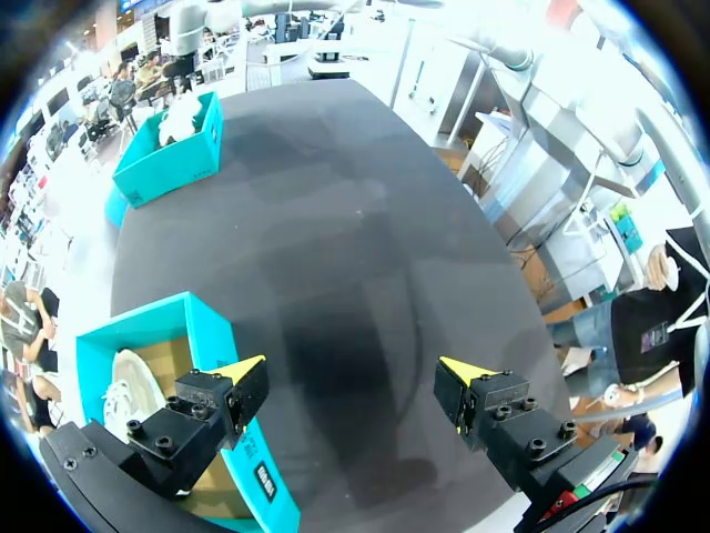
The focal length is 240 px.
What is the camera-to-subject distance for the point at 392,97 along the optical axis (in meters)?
1.47

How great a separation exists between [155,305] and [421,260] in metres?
0.46

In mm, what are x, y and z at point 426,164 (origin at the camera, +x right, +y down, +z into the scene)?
(213, -309, 607)

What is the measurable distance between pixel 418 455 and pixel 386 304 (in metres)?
0.28

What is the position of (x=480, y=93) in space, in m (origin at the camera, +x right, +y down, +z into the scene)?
(1.126, -1.568, 1.387)

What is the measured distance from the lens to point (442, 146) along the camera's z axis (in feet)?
6.19

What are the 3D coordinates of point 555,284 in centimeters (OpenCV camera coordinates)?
(108.0, 6.9, 90.8)

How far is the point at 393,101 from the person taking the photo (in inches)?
59.34

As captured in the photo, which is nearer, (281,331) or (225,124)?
(281,331)

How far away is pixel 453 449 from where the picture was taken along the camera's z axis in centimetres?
29.8

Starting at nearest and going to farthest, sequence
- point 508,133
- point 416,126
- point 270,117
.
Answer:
1. point 270,117
2. point 508,133
3. point 416,126

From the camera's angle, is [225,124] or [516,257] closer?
[225,124]

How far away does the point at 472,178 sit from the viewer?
1.29 metres

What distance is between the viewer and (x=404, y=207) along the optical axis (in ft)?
1.70

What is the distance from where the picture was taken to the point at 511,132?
632 millimetres

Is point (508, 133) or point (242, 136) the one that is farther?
point (508, 133)

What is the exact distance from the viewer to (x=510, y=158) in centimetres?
67.5

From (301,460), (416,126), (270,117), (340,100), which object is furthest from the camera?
(416,126)

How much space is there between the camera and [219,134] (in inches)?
21.92

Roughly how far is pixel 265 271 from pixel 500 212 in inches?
33.21

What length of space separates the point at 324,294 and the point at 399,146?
521mm

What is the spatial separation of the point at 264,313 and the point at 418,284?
28.4cm

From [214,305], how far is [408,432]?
1.310 ft
